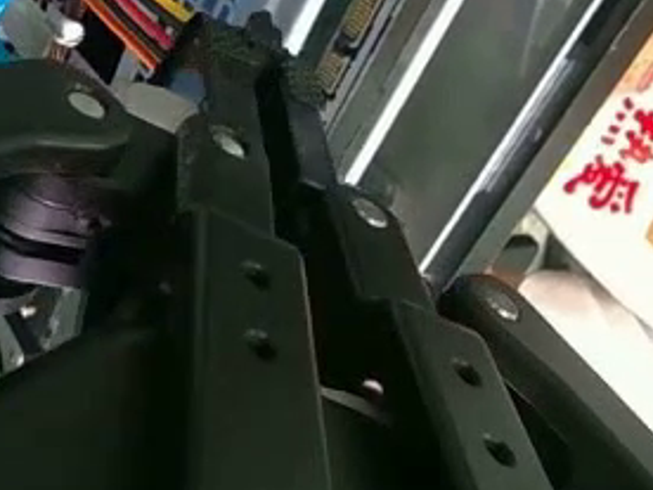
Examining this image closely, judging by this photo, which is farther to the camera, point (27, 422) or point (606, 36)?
point (606, 36)

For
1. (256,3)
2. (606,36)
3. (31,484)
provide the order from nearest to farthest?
(31,484) → (256,3) → (606,36)

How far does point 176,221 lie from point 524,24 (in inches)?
7.58

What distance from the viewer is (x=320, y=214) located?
126 millimetres

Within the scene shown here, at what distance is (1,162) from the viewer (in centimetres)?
9.4

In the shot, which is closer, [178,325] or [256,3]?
[178,325]

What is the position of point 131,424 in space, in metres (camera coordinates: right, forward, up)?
(-0.016, 0.077, -0.015)

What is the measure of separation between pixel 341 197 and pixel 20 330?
0.821ft

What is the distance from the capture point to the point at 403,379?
0.320ft

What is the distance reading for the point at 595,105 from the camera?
0.269 metres

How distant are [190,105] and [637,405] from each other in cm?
78.3

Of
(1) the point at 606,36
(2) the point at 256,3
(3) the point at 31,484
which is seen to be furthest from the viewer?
(1) the point at 606,36

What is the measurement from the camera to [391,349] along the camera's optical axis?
10.2 centimetres

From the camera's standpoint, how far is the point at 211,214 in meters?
0.097

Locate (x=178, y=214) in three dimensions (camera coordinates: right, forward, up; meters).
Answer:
(-0.016, 0.098, 0.003)

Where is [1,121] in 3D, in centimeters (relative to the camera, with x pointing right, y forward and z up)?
(-3.5, 9.6, 1.3)

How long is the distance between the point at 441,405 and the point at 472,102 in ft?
0.651

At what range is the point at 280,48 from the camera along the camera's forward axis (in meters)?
0.159

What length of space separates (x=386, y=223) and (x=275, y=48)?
0.144ft

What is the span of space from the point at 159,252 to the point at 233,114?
3.9 centimetres

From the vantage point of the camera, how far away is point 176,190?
4.27 inches

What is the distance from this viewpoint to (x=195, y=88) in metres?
0.134

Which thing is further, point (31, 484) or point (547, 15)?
point (547, 15)
